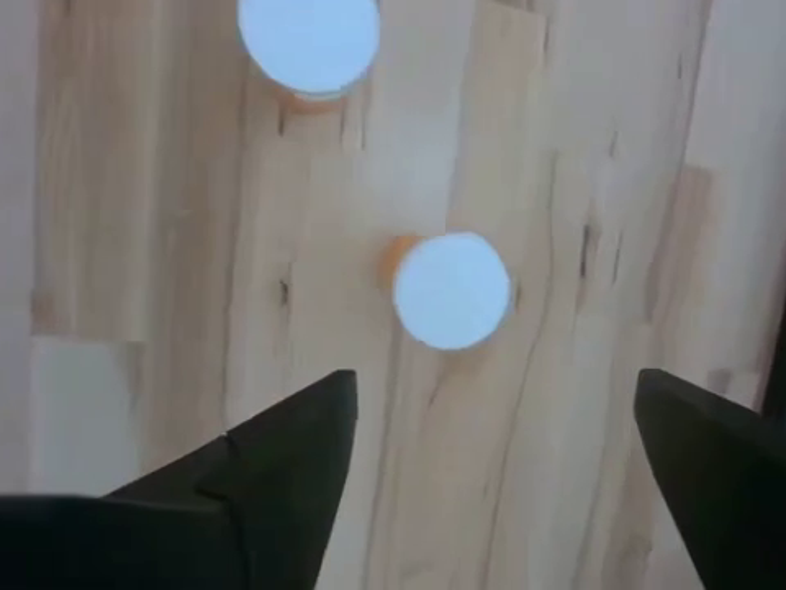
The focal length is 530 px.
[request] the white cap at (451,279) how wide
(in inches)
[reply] 1.8 inches.
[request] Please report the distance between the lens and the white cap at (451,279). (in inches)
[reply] 7.9 inches.
